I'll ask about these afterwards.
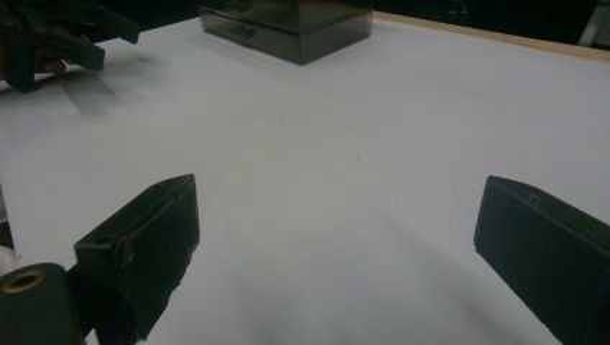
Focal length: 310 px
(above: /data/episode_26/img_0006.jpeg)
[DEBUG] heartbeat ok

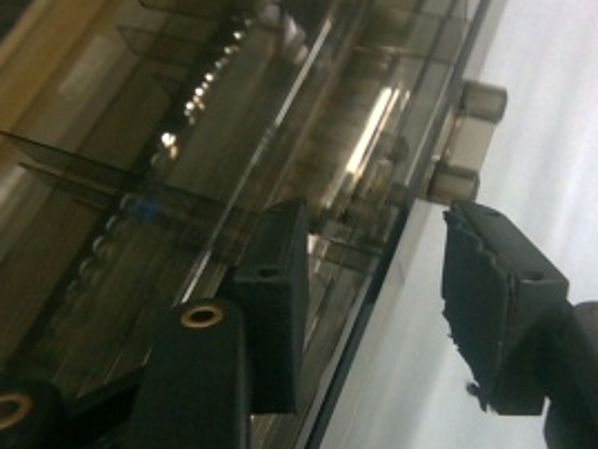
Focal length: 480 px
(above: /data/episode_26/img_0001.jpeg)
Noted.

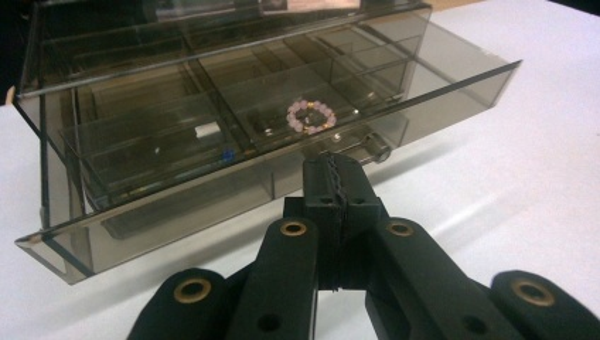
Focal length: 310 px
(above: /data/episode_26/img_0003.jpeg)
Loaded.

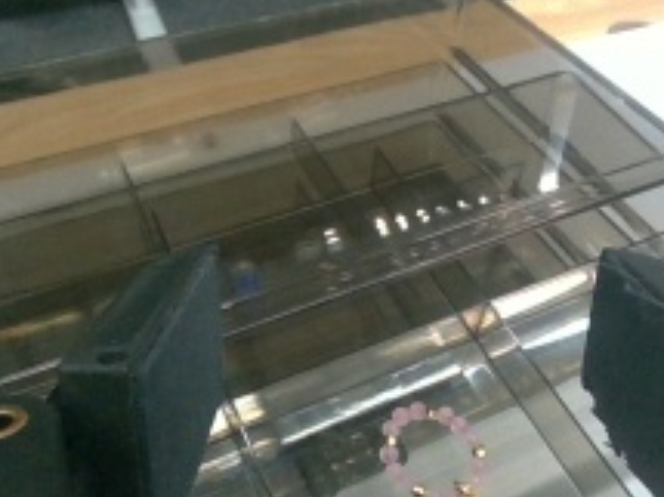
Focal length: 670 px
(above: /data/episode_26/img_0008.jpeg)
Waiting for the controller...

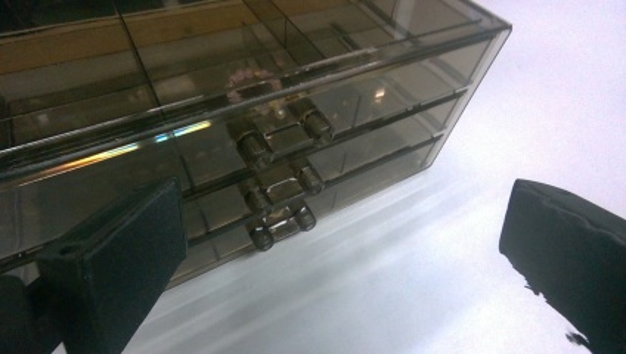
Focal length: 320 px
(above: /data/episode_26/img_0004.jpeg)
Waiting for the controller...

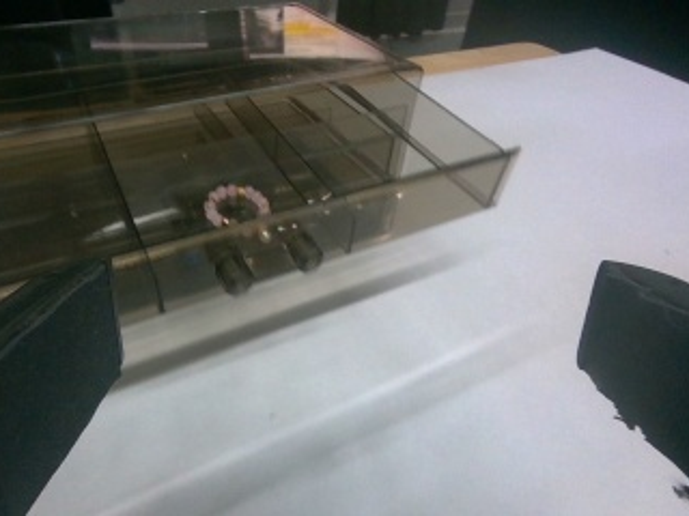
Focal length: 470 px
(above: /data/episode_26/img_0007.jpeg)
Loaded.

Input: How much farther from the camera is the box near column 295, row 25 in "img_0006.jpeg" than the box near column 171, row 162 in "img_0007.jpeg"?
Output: 147 mm
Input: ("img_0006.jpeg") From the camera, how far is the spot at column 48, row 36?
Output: 314 mm
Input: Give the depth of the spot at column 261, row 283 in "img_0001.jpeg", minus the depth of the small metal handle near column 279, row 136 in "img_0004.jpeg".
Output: -44 mm
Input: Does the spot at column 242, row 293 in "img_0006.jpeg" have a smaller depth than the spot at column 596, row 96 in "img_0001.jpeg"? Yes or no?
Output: yes
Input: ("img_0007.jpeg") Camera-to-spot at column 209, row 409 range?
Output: 199 mm
